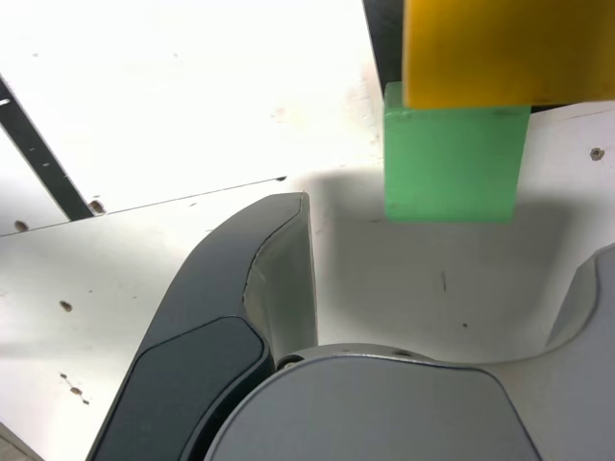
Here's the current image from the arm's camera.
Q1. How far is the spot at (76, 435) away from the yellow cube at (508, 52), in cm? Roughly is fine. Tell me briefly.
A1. Estimated: 50 cm.

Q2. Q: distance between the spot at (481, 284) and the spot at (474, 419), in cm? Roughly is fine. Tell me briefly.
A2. Looks like 15 cm.

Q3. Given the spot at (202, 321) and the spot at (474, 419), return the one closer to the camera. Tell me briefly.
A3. Looks like the spot at (474, 419).

